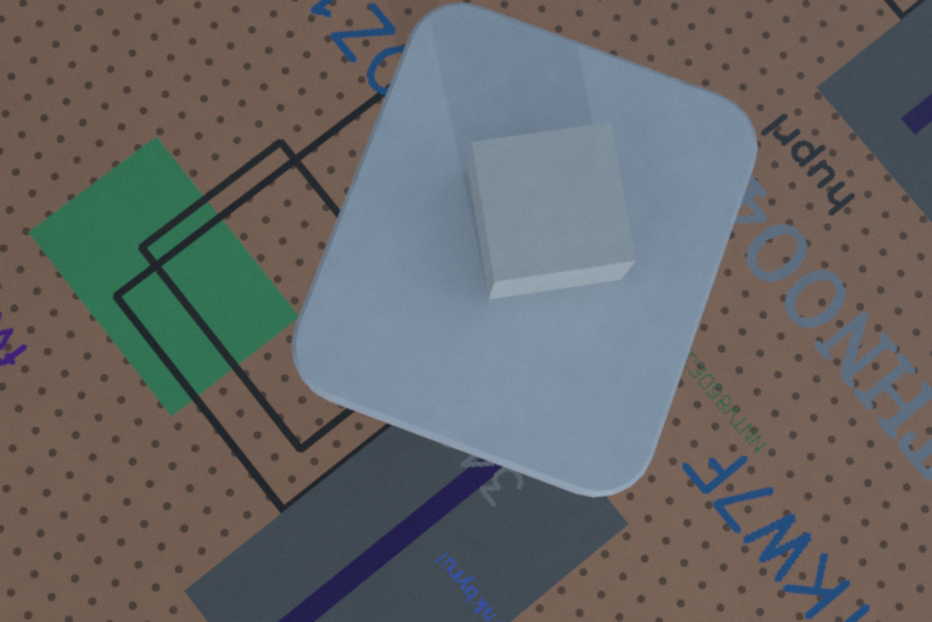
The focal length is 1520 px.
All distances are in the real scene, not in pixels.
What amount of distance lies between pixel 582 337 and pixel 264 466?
0.212 metres

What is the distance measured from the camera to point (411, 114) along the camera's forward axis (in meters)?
0.330

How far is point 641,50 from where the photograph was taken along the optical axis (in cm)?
53.8

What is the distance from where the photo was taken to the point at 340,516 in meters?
0.508

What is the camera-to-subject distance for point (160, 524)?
506 millimetres

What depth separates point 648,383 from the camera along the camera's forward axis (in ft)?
1.061

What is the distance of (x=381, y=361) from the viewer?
1.056ft

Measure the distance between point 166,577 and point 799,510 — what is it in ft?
0.699

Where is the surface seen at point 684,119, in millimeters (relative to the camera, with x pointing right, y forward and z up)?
(48, 333, 42)

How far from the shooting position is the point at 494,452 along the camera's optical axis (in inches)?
12.59

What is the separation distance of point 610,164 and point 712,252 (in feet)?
0.116

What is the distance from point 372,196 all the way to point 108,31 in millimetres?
240

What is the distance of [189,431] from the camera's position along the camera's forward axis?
511mm

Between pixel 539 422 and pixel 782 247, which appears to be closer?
pixel 539 422

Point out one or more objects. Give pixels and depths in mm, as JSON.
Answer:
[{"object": "block", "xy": [549, 210], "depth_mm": 306}]

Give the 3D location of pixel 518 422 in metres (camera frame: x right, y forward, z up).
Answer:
(0.011, 0.321, -0.023)

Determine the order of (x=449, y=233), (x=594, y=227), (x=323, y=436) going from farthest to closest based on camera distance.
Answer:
1. (x=323, y=436)
2. (x=449, y=233)
3. (x=594, y=227)

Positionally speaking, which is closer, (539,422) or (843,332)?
(539,422)
